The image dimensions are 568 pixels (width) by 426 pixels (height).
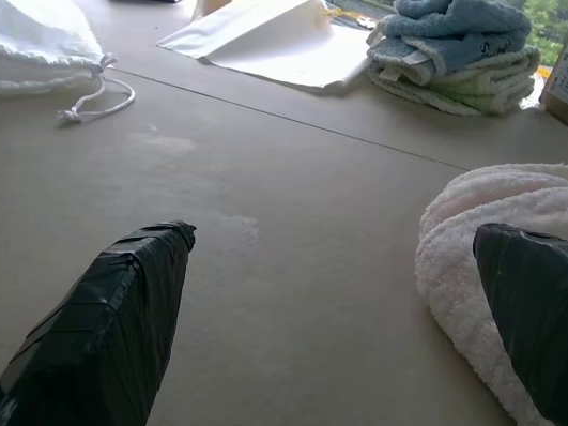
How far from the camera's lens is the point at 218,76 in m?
0.415

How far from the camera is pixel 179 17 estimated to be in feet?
1.956

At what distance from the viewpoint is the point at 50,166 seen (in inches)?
10.13

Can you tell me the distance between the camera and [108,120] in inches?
12.36

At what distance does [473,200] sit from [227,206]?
0.422 ft

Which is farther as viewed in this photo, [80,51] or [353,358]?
[80,51]

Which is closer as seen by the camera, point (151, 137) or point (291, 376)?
point (291, 376)

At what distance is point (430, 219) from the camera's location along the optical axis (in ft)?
0.641

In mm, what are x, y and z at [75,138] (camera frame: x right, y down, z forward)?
(-144, -51, 288)

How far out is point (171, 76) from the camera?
1.315ft

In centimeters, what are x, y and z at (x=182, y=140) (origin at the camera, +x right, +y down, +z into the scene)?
(-7.3, -5.2, 30.0)

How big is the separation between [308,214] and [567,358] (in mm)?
178

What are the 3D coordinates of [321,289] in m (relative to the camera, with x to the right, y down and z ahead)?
(0.017, 0.035, 0.194)

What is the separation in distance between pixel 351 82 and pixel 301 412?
366 mm

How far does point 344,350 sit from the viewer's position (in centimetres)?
16.7

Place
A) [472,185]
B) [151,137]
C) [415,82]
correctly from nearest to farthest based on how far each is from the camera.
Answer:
[472,185]
[151,137]
[415,82]

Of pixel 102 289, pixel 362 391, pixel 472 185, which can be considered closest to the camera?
pixel 102 289

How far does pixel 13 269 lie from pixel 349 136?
0.243m

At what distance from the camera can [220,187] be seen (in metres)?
0.256

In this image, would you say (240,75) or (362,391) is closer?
(362,391)

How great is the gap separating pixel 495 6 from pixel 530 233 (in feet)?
1.261

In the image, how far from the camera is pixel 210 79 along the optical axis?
407 mm
